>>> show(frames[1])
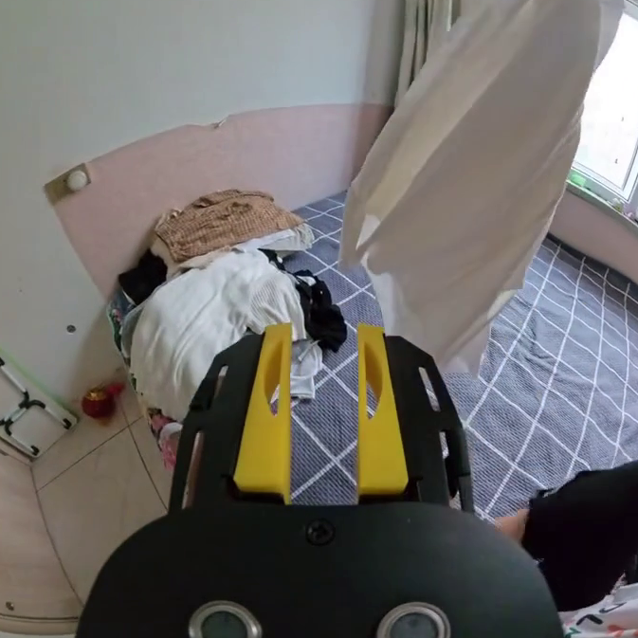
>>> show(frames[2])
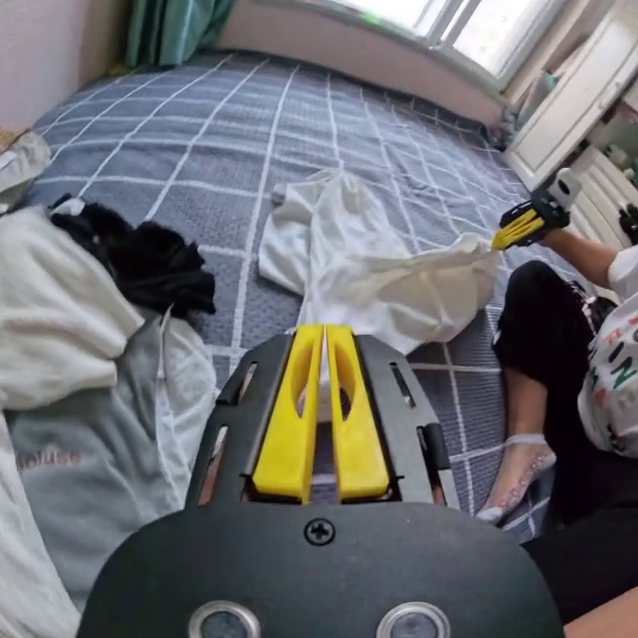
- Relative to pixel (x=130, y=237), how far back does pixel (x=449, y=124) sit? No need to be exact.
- ~1169 millimetres
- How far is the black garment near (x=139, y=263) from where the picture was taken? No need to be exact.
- ~282 millimetres
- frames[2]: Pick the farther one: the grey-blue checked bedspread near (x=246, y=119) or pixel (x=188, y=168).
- The grey-blue checked bedspread near (x=246, y=119)
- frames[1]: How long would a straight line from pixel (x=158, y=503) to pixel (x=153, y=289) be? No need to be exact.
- ~950 millimetres
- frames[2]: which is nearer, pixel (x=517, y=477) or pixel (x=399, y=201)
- Pixel (x=517, y=477)
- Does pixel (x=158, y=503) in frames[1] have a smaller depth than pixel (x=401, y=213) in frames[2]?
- Nope
